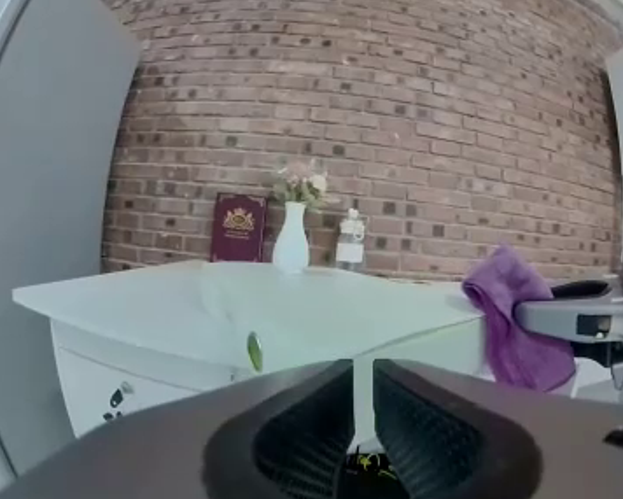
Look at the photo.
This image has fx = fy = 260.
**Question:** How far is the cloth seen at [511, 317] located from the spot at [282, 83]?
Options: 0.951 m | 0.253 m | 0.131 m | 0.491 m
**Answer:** 0.951 m

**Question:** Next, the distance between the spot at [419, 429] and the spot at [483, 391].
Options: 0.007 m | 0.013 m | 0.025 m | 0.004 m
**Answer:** 0.025 m

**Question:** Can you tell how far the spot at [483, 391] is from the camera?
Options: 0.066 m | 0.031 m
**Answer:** 0.066 m

